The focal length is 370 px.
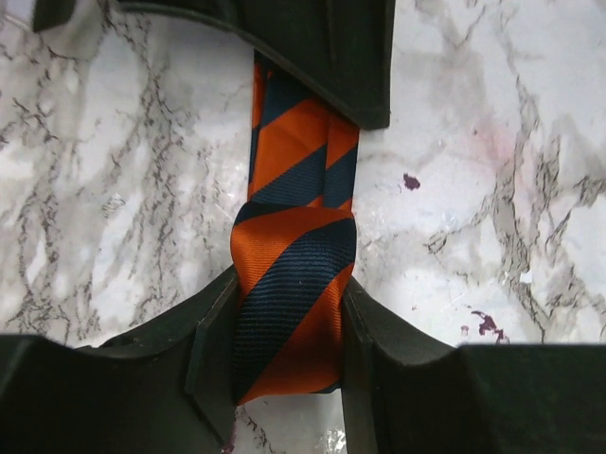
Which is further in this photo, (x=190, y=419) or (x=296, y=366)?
(x=296, y=366)

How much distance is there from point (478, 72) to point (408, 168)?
7.6 centimetres

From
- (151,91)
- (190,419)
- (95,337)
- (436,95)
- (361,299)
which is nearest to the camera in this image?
(190,419)

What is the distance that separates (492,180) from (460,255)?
0.047 meters

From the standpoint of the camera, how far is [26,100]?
0.167 m

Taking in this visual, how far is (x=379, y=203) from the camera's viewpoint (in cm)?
18.3

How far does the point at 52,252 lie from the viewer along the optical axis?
0.156 metres

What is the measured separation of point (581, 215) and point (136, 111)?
0.777ft

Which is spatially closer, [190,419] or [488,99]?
[190,419]

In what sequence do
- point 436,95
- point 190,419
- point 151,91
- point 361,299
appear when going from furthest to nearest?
point 436,95, point 151,91, point 361,299, point 190,419

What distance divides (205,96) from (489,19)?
17.2 cm

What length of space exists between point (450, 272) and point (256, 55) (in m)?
0.146

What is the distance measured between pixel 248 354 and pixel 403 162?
4.96 inches

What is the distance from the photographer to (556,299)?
18.8cm

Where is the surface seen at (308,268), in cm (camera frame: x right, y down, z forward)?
(0.1, 1.1, 11.3)

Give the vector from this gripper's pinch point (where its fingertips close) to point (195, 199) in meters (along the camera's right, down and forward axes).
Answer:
(-0.044, -0.034, 0.021)

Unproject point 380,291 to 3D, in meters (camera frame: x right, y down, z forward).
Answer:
(0.035, 0.028, 0.174)

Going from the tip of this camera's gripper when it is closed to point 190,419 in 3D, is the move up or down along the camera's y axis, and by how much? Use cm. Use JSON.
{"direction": "down", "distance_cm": 1.9}

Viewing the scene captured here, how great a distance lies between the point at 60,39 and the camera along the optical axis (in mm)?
175

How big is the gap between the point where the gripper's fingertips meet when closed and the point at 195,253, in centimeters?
4.6

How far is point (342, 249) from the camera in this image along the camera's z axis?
0.119 metres

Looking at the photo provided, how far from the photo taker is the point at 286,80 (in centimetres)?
18.3

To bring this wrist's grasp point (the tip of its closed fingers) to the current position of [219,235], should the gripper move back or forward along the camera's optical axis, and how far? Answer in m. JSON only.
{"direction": "forward", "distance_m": 0.019}

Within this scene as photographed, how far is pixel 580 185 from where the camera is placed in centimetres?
20.4

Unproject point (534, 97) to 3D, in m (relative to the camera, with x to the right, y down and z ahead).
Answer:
(0.132, -0.077, 0.211)

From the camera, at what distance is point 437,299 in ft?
0.584

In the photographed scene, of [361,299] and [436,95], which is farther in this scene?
[436,95]
